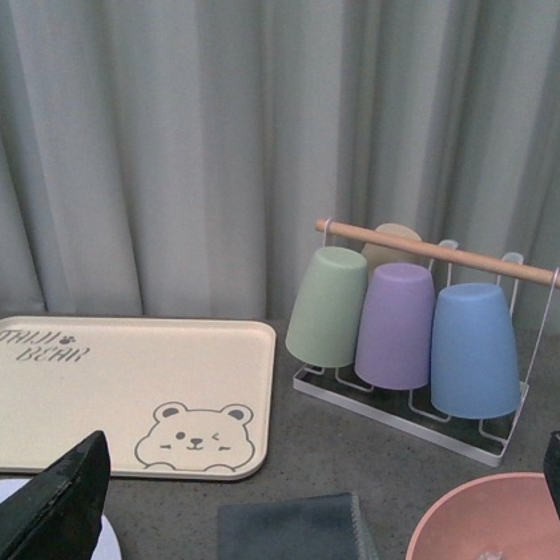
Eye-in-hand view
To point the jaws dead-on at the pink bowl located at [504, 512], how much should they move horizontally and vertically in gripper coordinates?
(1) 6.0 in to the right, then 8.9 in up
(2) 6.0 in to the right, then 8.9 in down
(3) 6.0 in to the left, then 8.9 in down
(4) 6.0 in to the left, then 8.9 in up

(2) 6.0 in to the right, then 8.9 in down

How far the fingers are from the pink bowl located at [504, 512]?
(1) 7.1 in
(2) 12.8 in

(2) 12.8 in

